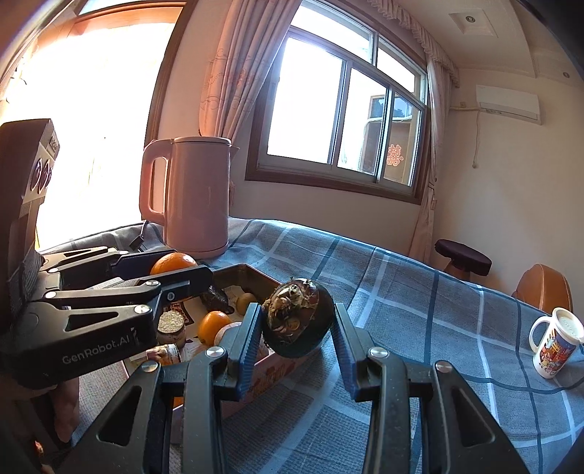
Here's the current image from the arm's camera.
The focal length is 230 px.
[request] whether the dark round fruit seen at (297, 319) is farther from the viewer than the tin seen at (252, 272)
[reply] no
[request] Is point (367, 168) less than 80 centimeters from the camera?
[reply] no
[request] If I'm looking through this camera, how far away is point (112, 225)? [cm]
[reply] around 86.8 centimeters
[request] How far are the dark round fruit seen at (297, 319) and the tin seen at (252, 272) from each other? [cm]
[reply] around 20.6 centimeters
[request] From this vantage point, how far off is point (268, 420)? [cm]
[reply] around 14.4 centimeters
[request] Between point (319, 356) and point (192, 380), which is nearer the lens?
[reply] point (192, 380)
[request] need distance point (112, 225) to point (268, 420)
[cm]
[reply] around 119.9 centimeters
